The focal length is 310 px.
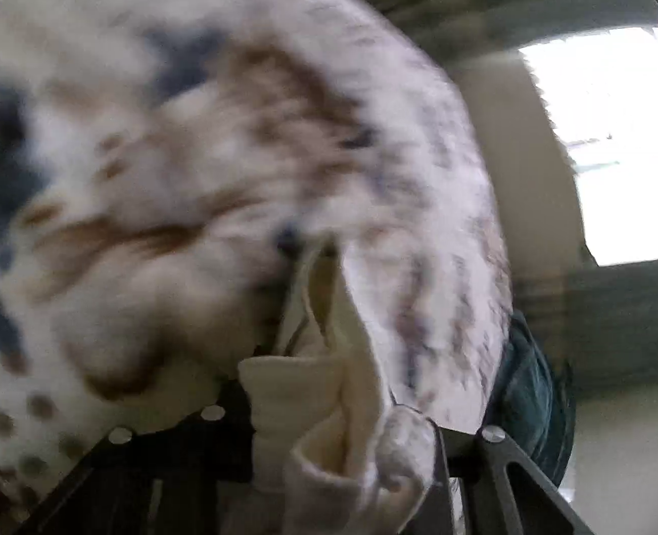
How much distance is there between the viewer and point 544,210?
1.387 meters

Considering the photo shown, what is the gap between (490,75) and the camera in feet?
4.238

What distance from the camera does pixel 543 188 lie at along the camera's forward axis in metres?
1.357

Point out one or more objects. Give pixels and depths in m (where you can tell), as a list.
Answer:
- bright window (625, 147)
- dark teal cloth (529, 395): 0.710 m

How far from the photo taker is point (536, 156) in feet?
4.346

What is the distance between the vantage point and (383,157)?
0.294 metres

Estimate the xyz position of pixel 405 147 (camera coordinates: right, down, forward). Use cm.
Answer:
(9.7, -15.0, 36.1)

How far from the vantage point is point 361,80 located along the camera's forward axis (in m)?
0.305

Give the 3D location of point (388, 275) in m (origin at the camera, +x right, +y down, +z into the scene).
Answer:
(0.050, 0.007, 0.258)

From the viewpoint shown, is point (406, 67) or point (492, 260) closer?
point (406, 67)

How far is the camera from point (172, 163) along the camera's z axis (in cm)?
10.9

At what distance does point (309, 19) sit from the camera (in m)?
0.246

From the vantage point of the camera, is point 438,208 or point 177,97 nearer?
point 177,97

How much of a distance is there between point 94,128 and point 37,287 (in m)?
0.062

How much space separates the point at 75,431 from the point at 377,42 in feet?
1.981

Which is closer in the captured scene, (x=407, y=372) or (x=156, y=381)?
(x=156, y=381)

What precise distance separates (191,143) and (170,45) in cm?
6.4

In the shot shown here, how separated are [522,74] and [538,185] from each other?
2.058 ft
